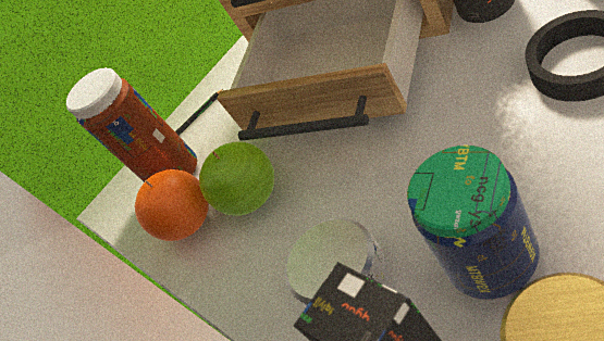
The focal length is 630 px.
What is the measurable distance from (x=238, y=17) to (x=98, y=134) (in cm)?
21.7

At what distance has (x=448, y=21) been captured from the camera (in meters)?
0.697

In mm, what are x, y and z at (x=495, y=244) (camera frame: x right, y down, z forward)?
(133, 51, 426)

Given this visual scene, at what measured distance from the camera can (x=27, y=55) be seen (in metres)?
0.797

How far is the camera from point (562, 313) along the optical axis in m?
0.344

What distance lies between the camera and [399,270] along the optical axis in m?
0.540

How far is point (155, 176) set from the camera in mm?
666

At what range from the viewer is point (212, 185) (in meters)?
0.625

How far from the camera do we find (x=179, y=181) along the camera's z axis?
65.4cm

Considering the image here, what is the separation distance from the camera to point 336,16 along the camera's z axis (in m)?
0.750

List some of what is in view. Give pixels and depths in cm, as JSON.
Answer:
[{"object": "jar", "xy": [127, 125], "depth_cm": 66.8}, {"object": "pen", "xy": [198, 112], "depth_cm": 81.4}]

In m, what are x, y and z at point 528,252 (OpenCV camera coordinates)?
(0.168, 0.061, 0.458)
